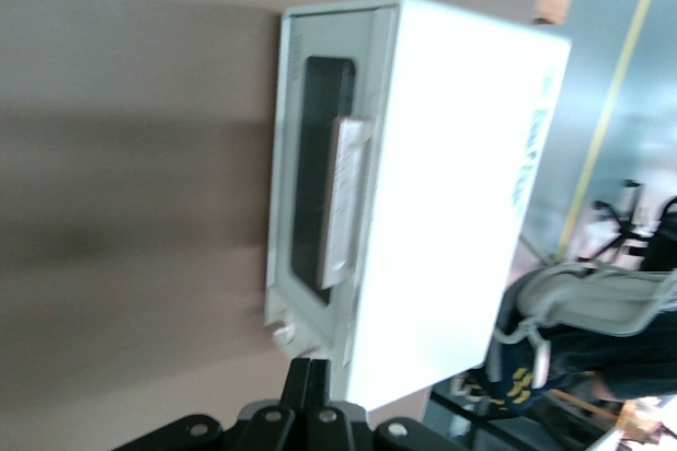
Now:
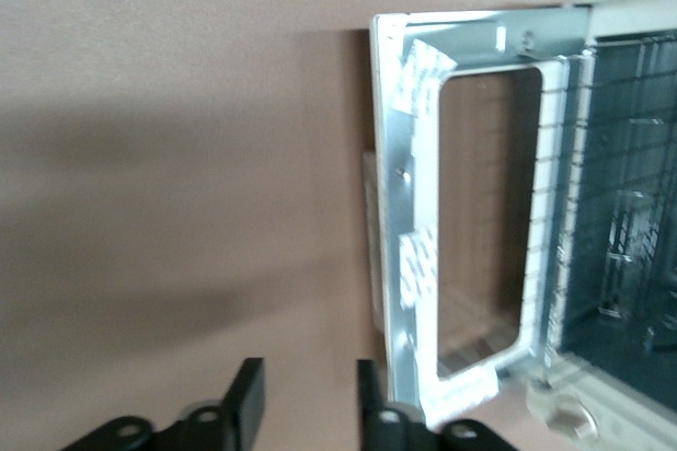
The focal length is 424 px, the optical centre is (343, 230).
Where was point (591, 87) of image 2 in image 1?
[303, 77]
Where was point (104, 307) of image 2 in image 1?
out of view
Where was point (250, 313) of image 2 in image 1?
[6, 184]
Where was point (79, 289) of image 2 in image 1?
out of view
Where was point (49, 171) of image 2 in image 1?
out of view
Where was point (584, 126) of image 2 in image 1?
[300, 105]
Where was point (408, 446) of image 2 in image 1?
on the gripper
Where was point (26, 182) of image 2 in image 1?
out of view
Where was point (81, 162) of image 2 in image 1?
out of view
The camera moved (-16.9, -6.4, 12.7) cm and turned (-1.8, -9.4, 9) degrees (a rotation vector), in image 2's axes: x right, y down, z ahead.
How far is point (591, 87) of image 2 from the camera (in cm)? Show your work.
Match in image 1: (303, 77)
Lens distortion: small
Corrected for the turn = (303, 77) rotated by (1.8, 9.4, -9) degrees = (348, 66)
Parallax in x = 348 - 591 = -243 px
Pixels from centre = 348 - 343 = 5 px
Depth = (focal length · move right - pixels from centre · move ahead) / parallax = (424 · (-16.9) - 5 · 12.7) / (-243) = (-7165.6 - 63.5) / (-243) = -7229.1 / (-243) = 29.7 cm
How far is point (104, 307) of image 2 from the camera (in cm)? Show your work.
Match in image 1: out of view, so can't triangulate
Depth by eye ≈ 22.5 cm
